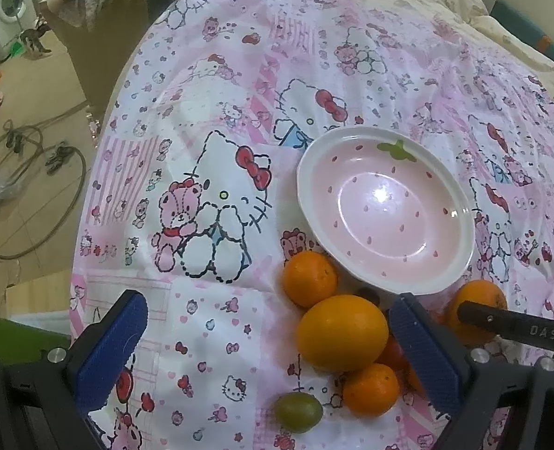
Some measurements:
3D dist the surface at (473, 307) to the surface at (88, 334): 25 cm.
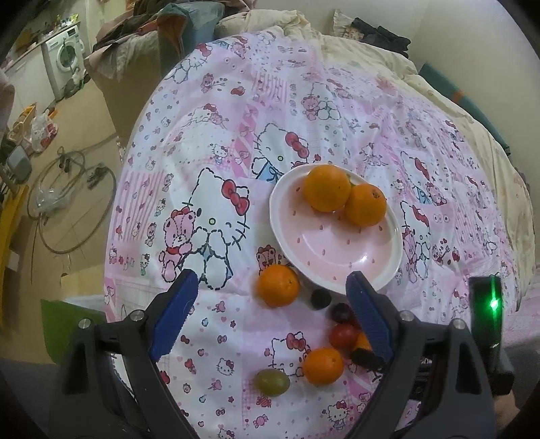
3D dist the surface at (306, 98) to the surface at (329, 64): 39 cm.
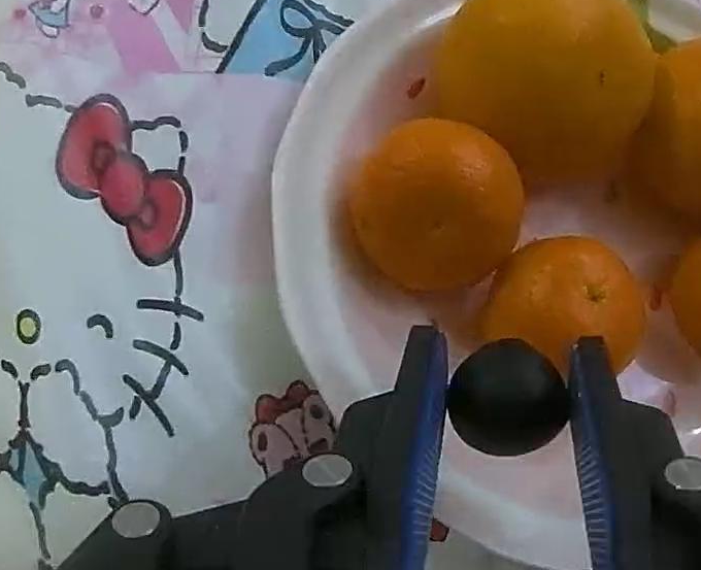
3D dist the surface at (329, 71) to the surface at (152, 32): 6 cm.
